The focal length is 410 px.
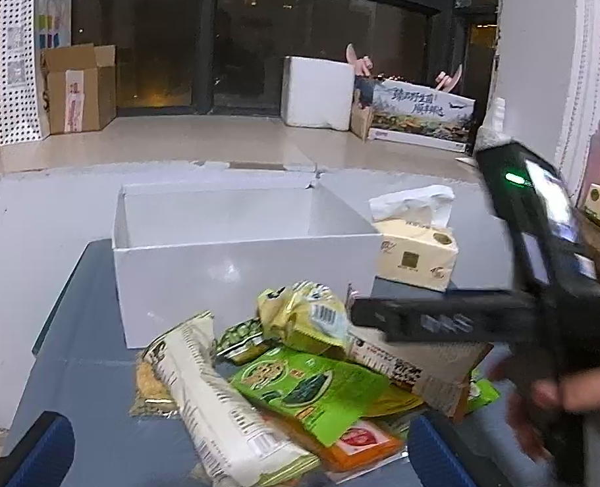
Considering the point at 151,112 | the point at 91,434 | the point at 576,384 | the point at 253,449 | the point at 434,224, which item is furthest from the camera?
the point at 151,112

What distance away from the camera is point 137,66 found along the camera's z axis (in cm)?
100.8

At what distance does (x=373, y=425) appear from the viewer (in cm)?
28.9

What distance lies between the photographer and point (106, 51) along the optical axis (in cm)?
93.4

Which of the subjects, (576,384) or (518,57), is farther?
(518,57)

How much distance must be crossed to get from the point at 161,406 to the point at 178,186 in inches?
12.62

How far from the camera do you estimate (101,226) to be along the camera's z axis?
24.12 inches

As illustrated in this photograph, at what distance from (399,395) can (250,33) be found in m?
1.04

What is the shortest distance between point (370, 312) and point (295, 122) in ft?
2.74

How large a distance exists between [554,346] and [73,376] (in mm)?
402

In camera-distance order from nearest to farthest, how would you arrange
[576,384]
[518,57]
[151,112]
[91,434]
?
[576,384]
[91,434]
[518,57]
[151,112]

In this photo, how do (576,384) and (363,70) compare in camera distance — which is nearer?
(576,384)

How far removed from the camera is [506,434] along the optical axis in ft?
1.14

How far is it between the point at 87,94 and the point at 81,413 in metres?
0.75

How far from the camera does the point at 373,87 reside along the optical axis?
92.7 cm

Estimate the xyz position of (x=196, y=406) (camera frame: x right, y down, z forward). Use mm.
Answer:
(-71, 114, 261)

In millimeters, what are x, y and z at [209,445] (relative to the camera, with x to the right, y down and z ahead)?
(-58, 134, 241)

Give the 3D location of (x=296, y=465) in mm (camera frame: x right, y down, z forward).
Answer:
(1, 143, 236)

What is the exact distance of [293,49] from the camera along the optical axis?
42.96 inches

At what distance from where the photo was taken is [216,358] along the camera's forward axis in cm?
38.1

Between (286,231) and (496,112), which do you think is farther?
(496,112)

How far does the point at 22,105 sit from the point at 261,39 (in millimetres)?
666

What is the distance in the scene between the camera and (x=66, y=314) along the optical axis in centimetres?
42.9
